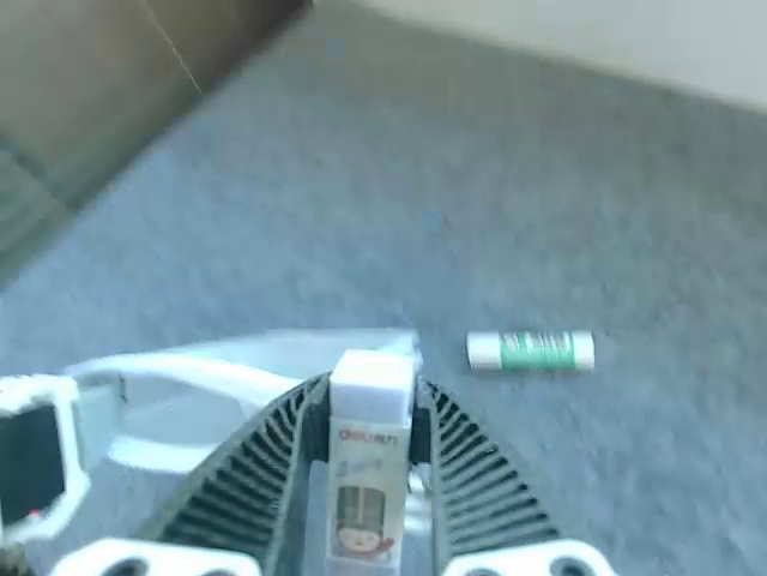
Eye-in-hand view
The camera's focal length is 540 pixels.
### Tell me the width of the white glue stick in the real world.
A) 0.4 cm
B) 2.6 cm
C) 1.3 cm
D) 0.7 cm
B) 2.6 cm

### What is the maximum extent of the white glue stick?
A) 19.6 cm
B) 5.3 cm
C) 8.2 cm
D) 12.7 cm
C) 8.2 cm

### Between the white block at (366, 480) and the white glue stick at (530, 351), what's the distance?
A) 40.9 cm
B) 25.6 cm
B) 25.6 cm

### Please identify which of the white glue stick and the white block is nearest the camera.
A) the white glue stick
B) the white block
B) the white block

